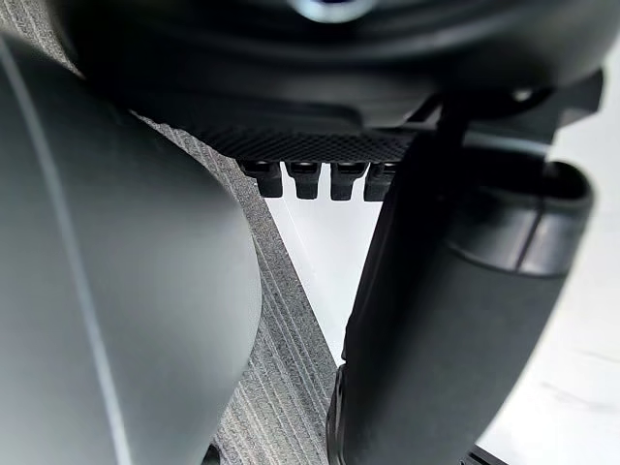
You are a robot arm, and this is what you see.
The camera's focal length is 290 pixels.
How far is it from pixel <218, 232> over to pixel <542, 101> in inches? No need to be exact.
Answer:
3 inches
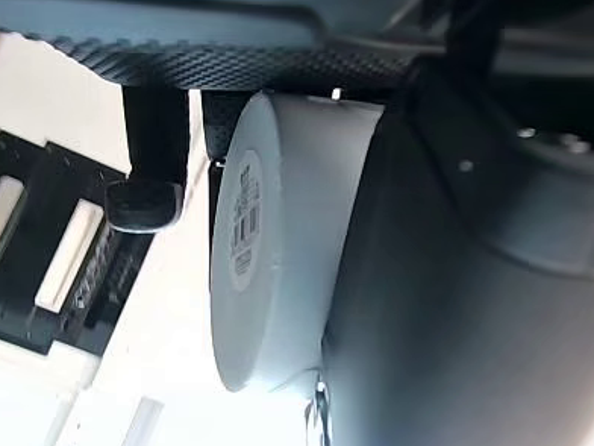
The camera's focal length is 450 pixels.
How far is it from pixel <223, 108> over to pixel <215, 23> in inches? No need to be exact.
Answer:
3 inches
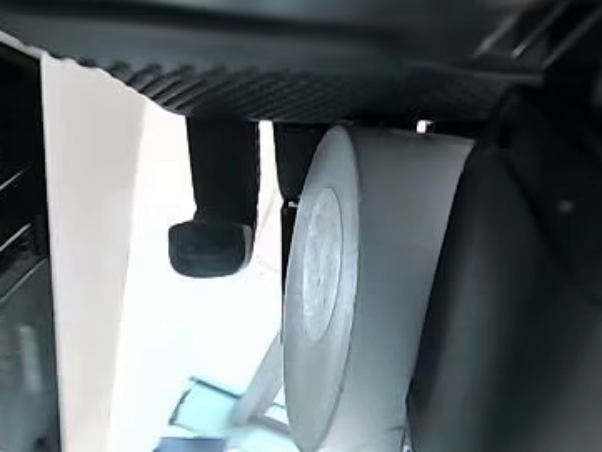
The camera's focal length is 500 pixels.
How far is it from pixel <157, 97> over to pixel <547, 192> in inches? No need to be exact.
Answer:
3 inches
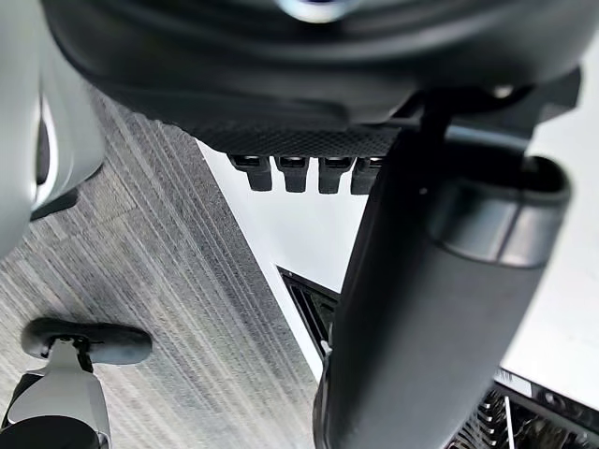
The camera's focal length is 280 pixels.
How far is it from pixel <260, 44> over to pixel <108, 373> in inches? No need to be exact.
Answer:
27 inches
